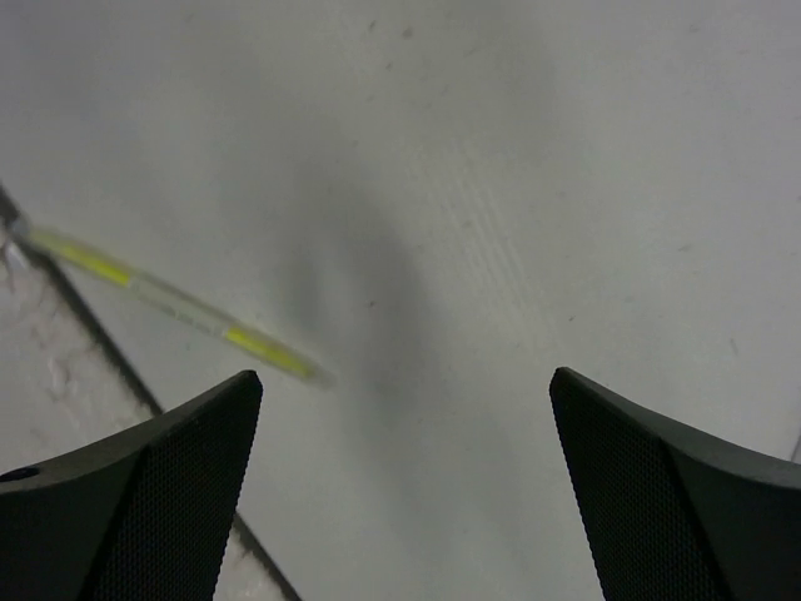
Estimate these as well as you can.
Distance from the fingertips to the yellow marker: 139 mm.
